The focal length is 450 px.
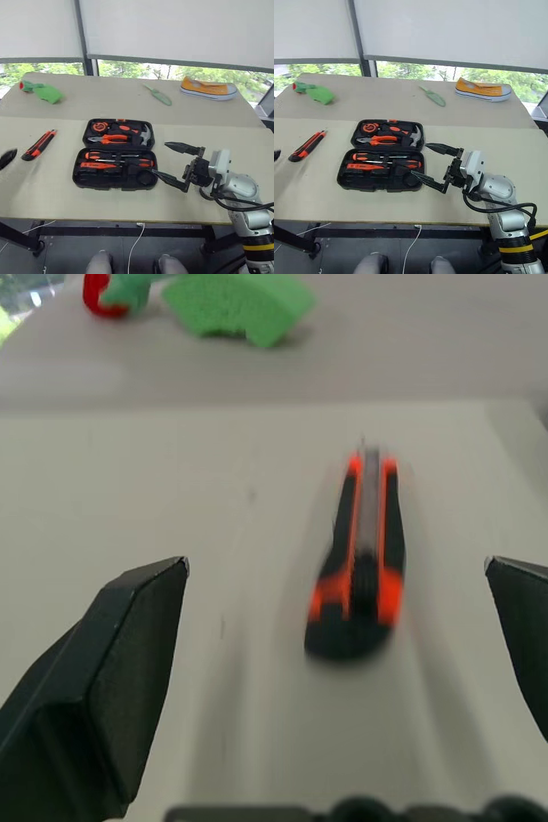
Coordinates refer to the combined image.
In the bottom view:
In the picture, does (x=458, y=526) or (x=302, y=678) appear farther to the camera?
(x=458, y=526)

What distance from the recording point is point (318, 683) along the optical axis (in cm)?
15.7

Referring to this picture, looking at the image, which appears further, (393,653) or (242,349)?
(242,349)

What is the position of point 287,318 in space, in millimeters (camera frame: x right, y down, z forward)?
(11, -178, 351)

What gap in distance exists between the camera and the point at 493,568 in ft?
0.324

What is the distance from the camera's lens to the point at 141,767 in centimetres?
7.5

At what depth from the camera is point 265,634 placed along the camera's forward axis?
17.1 centimetres

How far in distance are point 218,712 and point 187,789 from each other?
2.5 cm

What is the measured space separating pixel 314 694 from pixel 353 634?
27 millimetres

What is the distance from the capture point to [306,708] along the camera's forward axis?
15.1cm

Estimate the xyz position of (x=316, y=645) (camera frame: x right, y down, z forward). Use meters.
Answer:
(0.016, 0.036, 0.167)

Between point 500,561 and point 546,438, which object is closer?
point 500,561

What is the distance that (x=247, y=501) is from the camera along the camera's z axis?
0.738 ft

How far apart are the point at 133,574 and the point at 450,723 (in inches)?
4.56

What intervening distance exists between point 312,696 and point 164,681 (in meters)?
0.079

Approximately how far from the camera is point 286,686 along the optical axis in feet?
0.515

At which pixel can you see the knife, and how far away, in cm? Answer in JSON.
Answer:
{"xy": [360, 557], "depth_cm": 18.3}

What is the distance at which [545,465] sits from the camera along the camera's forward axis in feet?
0.788
